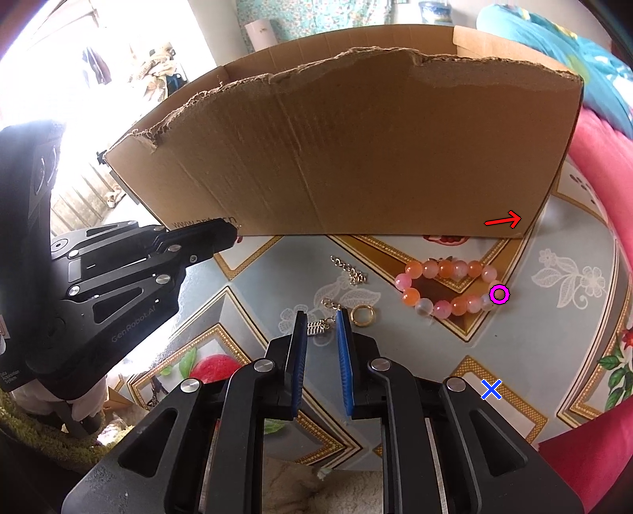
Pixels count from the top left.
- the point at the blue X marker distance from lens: 0.084 metres
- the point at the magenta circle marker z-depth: 0.104 metres
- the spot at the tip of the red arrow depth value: 0.100 metres
